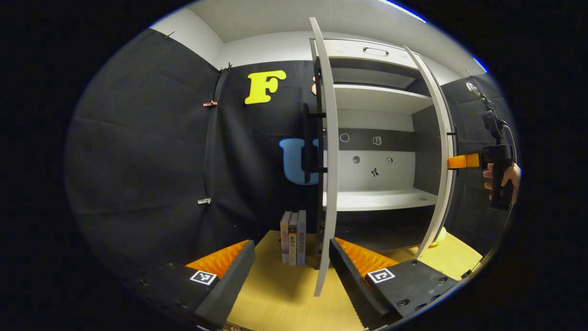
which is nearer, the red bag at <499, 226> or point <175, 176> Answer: I can't tell, because I don't see any red bag.
Is point <174, 117> or is point <257, 159> the farther one from the camera? Answer: point <257, 159>
Point to a white cabinet. Answer: <382, 199>
